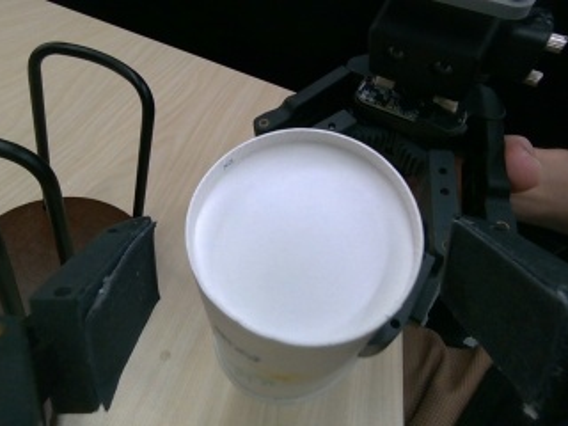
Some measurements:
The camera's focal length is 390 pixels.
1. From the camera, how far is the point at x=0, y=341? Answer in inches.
2.3 inches
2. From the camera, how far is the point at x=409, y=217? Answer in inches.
3.4 inches
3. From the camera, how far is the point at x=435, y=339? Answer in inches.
14.6 inches
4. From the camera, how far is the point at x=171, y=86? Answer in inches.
17.3 inches
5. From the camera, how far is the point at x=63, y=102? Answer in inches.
14.2 inches
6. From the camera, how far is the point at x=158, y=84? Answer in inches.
17.1 inches
